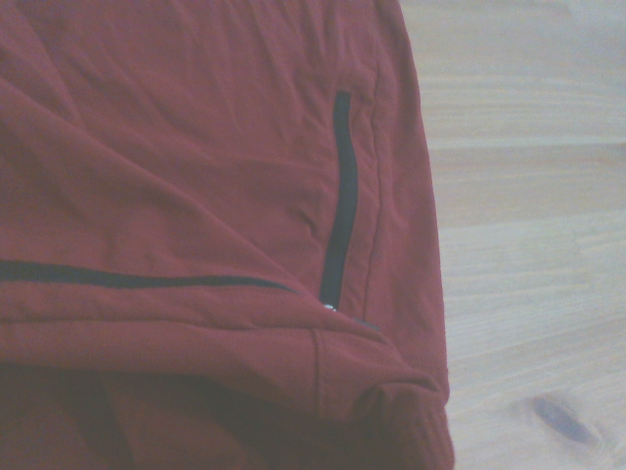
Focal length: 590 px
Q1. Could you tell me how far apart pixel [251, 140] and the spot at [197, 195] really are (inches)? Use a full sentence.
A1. Going straight from pixel [251, 140] to the spot at [197, 195] covers 1.6 inches.

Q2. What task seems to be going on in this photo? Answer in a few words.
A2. Handling or folding a garment

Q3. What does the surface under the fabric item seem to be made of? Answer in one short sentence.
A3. It seems to be made of light-colored wood.

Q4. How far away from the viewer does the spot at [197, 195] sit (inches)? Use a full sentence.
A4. The spot at [197, 195] is at a depth of 10.0 inches.

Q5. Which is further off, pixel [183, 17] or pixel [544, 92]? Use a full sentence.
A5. Comparing pixel [544, 92] and pixel [183, 17], the more distant object is pixel [544, 92].

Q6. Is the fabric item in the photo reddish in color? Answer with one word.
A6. Yes

